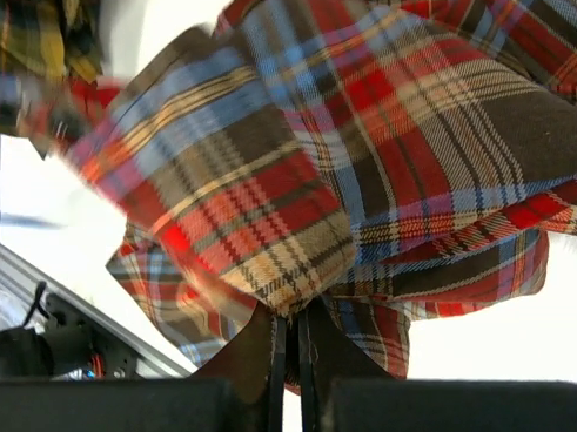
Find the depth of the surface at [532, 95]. Roughly 18 centimetres.
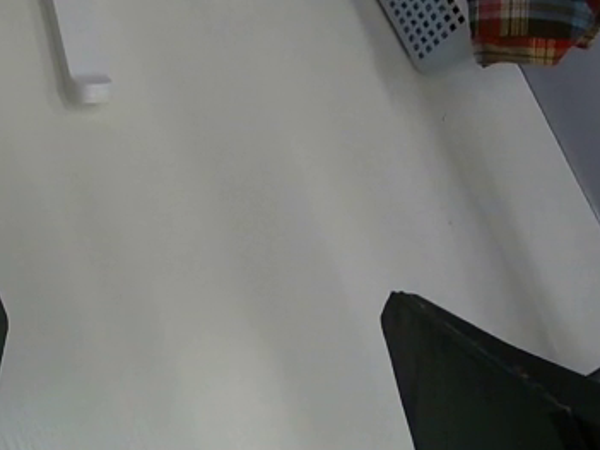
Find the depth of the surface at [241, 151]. Roughly 56 centimetres.
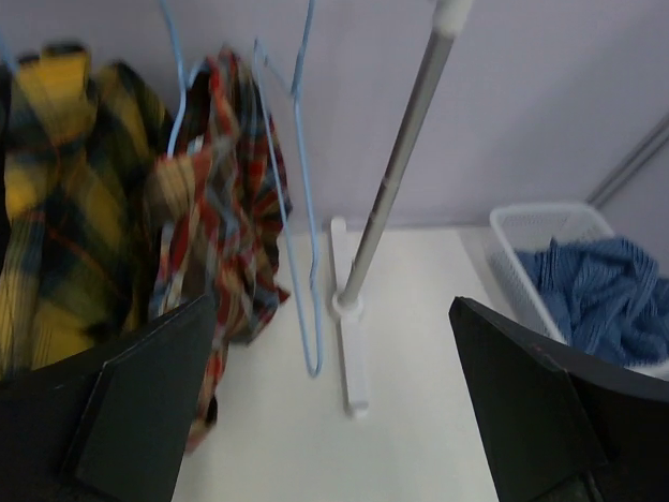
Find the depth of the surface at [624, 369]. Roughly 9 centimetres.
